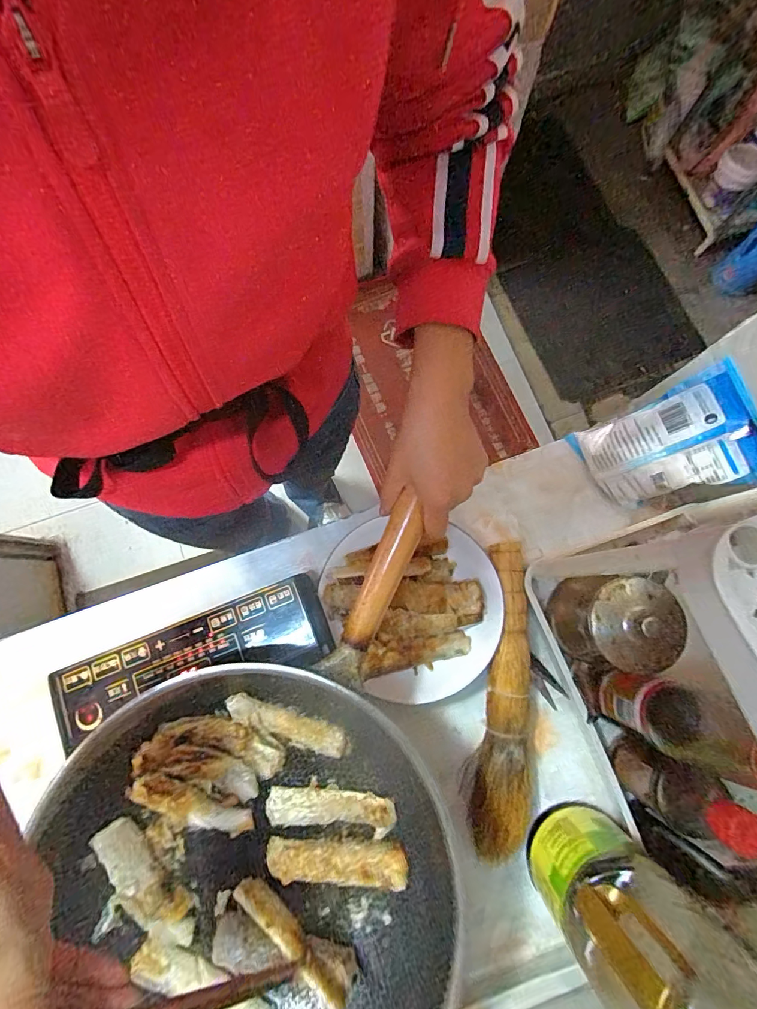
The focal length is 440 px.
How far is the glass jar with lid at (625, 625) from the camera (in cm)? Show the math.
Edges: (549, 623), (687, 623)
Physical size parallel to the image plane ~ 13.0 cm
Apparent size = 687 - 549 = 138 px
Distance from the camera = focal length * physical size / apparent size = 440 * 13.0 / 138 = 41.4 cm
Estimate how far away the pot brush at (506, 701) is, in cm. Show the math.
Edges: (500, 543), (500, 862)
Physical size parallel to the image plane ~ 33.1 cm
Apparent size = 862 - 543 = 319 px
Distance from the camera = focal length * physical size / apparent size = 440 * 33.1 / 319 = 45.7 cm
